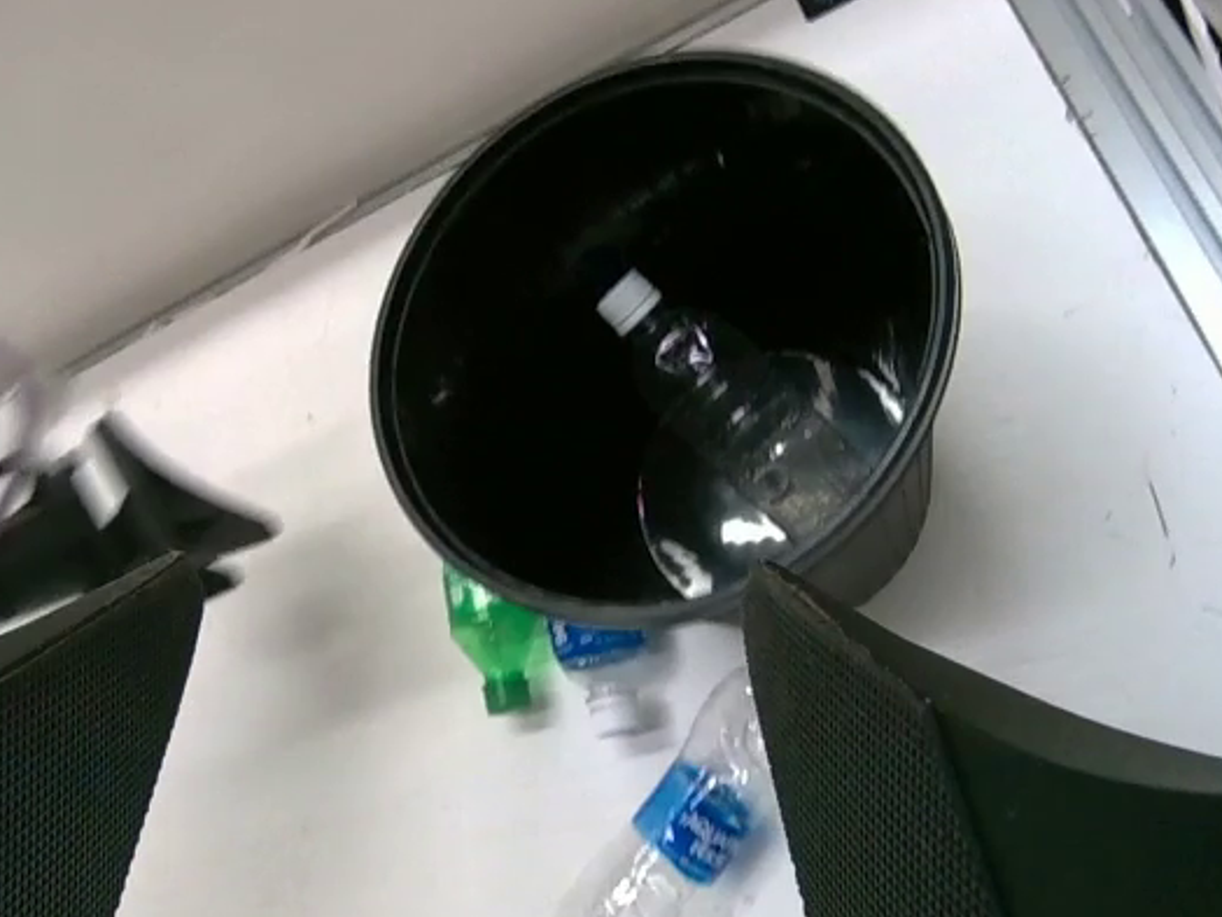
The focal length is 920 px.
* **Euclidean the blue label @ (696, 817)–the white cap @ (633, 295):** 28.6cm
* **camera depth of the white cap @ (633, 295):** 48.8cm
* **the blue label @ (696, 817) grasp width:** 5.4cm
